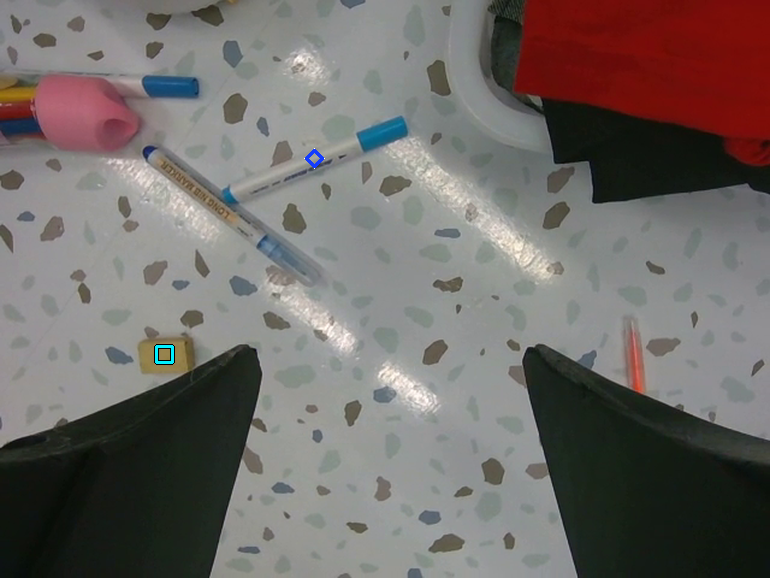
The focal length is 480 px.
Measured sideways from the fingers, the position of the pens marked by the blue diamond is 4.8cm to the left.
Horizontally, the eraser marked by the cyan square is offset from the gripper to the left.
